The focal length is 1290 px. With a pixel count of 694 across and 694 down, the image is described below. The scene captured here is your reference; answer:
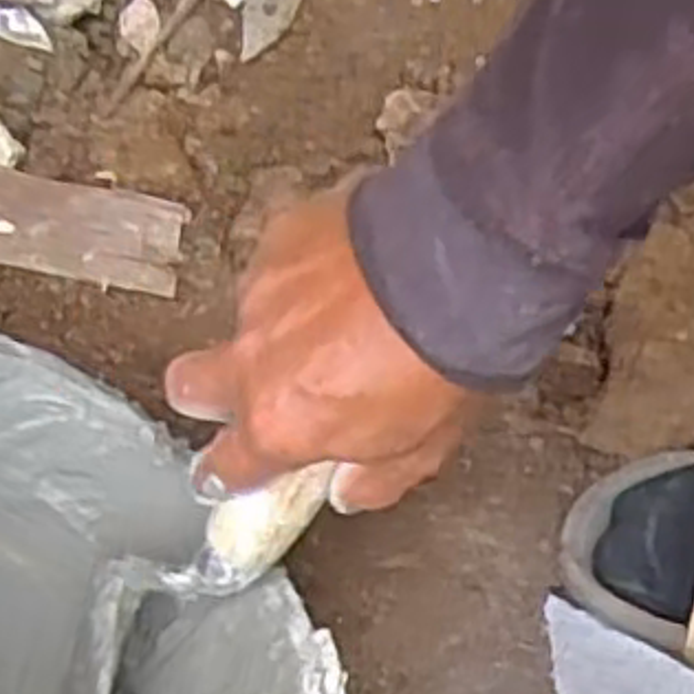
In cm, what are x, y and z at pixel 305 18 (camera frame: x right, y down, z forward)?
(-2.4, -18.0, 72.7)

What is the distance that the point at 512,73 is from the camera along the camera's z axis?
1.099 ft

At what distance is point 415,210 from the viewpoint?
0.35 meters

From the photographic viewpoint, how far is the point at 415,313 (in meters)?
0.35

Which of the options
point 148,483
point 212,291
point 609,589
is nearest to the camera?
point 148,483

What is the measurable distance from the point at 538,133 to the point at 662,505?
12.73 inches

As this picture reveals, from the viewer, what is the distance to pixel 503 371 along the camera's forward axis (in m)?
0.36

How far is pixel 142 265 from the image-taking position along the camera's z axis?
64.1cm

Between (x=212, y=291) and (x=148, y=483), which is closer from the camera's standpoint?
(x=148, y=483)

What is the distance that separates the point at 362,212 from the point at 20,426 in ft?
0.66

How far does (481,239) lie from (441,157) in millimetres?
25

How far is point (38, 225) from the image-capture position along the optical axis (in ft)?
2.06

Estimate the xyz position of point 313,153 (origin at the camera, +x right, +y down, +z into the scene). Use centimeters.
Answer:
(-1.8, -10.0, 67.9)

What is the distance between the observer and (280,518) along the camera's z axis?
429 millimetres

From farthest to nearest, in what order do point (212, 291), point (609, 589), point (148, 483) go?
1. point (212, 291)
2. point (609, 589)
3. point (148, 483)

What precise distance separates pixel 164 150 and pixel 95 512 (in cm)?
22.8

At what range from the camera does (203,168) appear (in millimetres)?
673

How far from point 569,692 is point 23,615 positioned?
0.804ft

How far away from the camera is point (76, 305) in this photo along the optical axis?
622 millimetres

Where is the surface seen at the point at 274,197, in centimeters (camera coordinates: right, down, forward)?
(-3.7, -7.6, 66.1)

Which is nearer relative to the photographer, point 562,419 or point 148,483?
point 148,483

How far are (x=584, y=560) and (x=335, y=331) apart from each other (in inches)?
10.74
